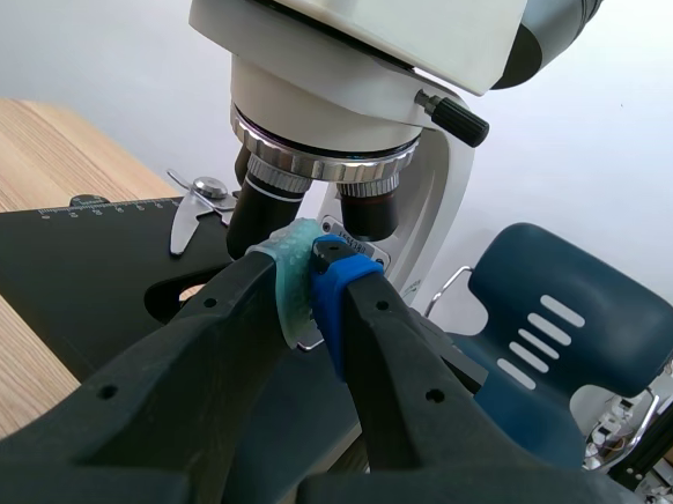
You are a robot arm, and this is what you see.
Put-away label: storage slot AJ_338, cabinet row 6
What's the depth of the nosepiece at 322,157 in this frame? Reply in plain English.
Somewhere near 14.0 centimeters.

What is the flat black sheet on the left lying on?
The black sheet is lying on a light wood-grain surface.

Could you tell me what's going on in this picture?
Dark gripper fingers with teal and blue wrappings on their tips are held close to the lenses of a white microscope, with a dark blue chair in the background.

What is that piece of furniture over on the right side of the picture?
It is a dark blue chair with slots cut through its backrest.

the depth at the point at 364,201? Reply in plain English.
Looks like 16.1 centimeters.

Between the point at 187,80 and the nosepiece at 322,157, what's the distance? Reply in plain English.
My estimate is 105.0 centimeters.

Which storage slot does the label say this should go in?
The label says it should go in storage slot AJ_338.

